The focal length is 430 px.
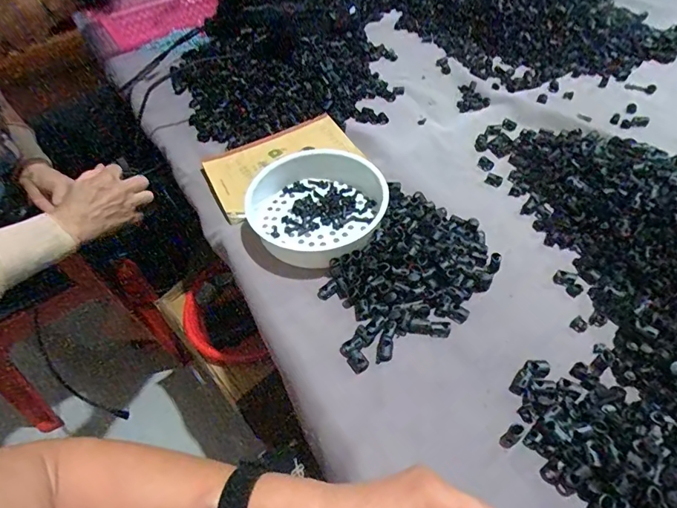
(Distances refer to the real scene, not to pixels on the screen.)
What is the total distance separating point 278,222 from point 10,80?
1.452 ft

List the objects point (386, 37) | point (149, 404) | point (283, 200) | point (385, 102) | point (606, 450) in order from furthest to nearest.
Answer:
1. point (149, 404)
2. point (386, 37)
3. point (385, 102)
4. point (283, 200)
5. point (606, 450)

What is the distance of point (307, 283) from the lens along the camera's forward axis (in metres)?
0.470

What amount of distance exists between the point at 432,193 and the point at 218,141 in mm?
343

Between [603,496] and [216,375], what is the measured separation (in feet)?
1.710

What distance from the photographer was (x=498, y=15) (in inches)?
31.54

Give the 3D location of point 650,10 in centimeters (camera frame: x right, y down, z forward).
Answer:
(60.6, -47.2, 83.9)

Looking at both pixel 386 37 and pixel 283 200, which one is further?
pixel 386 37

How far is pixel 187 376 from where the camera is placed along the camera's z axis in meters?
1.033

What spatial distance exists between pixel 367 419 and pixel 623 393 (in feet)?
0.731

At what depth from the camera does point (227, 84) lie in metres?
0.690

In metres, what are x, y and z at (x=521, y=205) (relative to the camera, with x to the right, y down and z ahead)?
(0.224, -0.060, 0.530)

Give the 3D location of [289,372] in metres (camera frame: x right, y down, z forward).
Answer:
(-0.048, 0.115, 0.419)

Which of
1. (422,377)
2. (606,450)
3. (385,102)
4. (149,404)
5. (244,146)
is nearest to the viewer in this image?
(606,450)

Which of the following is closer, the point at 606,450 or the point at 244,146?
the point at 606,450

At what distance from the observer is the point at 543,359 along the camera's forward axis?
1.331 ft

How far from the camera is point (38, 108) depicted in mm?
702

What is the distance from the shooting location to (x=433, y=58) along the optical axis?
787 millimetres

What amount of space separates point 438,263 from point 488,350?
0.337 ft

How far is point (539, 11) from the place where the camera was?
77.9cm

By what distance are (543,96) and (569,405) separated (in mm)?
477

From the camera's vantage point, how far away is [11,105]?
65.7 cm

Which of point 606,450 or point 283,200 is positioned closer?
point 606,450
